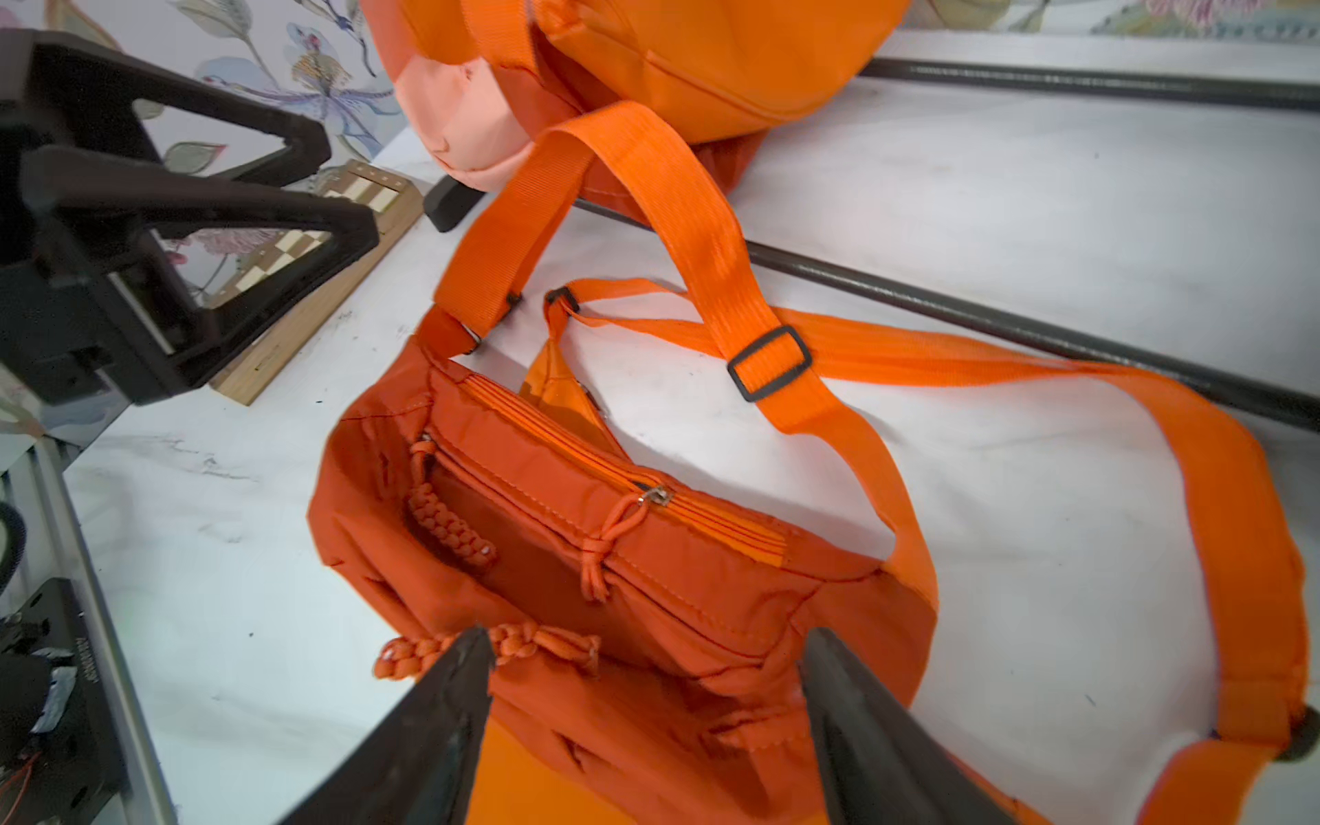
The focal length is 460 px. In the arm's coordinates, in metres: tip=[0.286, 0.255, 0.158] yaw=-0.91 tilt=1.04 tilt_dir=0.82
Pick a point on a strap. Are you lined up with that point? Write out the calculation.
Strap: at (836, 336)
Spot straight below the gripper: (721, 681)
Offset right in the image: about 0.078 m
Offset up in the image: about 0.162 m
Image right, in the arm's axes = (cos(yaw), sin(yaw)) = (cos(-0.91), sin(-0.91)) = (0.614, -0.790)
Image up, in the arm's axes = (-sin(yaw), cos(yaw)) = (0.790, 0.614)
Move = offset right * image right + offset up * image up = 0.078 * (0.614, -0.790) + 0.162 * (0.790, 0.614) = (0.176, 0.038) m
Goal = tip + move = (0.286, 0.255) + (0.176, 0.038) = (0.462, 0.293) m
Distance to move = sqrt(0.176^2 + 0.038^2) = 0.180 m
Lined up (within 0.02 m)? 0.180 >= 0.02, so no
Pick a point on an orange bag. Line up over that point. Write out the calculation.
Orange bag: at (648, 597)
Spot straight below the gripper: (721, 681)
Offset right in the image: about -0.029 m
Offset up in the image: about 0.031 m
Image right, in the arm's axes = (cos(yaw), sin(yaw)) = (cos(-0.91), sin(-0.91)) = (0.614, -0.790)
Image up, in the arm's axes = (-sin(yaw), cos(yaw)) = (0.790, 0.614)
Move = offset right * image right + offset up * image up = -0.029 * (0.614, -0.790) + 0.031 * (0.790, 0.614) = (0.007, 0.042) m
Goal = tip + move = (0.286, 0.255) + (0.007, 0.042) = (0.293, 0.297) m
Distance to move = sqrt(0.007^2 + 0.042^2) = 0.043 m
Lined up to begin with (within 0.02 m)? 0.043 >= 0.02, so no
